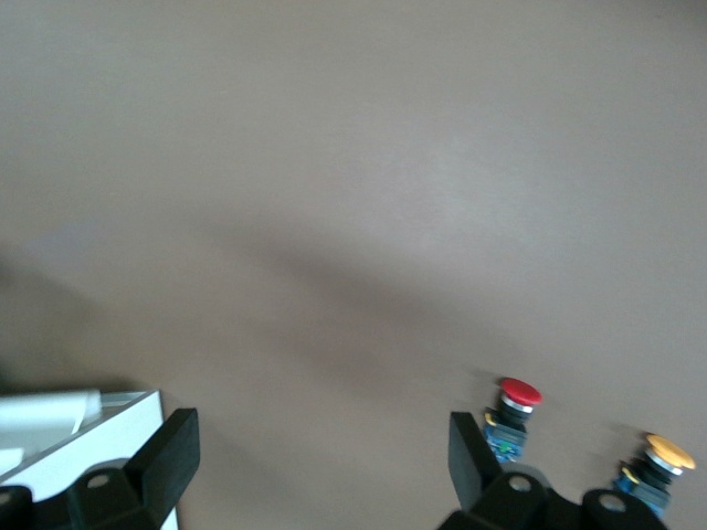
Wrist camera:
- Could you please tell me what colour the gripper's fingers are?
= The gripper's fingers are black.
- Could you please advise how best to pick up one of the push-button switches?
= Grip its body gently, avoiding the cap.
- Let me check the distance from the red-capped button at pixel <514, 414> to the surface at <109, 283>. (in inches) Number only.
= 17.6
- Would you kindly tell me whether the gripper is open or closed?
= It is open.
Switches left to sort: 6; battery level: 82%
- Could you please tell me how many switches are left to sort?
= 6 switches
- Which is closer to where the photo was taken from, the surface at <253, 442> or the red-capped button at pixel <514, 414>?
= red-capped button at pixel <514, 414>
